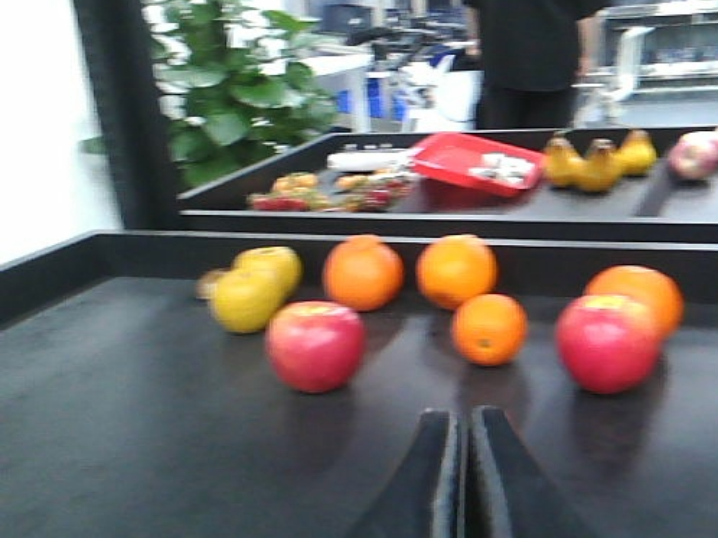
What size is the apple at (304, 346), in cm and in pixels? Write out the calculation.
Real size ≈ 9.5 cm
Opposite edges: (266, 346), (364, 346)
Size in the image = 364 - 266 = 98 px
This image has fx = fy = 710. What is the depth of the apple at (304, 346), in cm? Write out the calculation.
Depth = focal length · real size / size in the image = 710 · 9.5 / 98 = 68.8 cm
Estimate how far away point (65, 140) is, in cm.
253.2
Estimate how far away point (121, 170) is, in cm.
108.1
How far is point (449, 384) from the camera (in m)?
0.724
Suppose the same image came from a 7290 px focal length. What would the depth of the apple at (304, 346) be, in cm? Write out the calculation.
Depth = focal length · real size / size in the image = 7290 · 9.5 / 98 = 706.7 cm
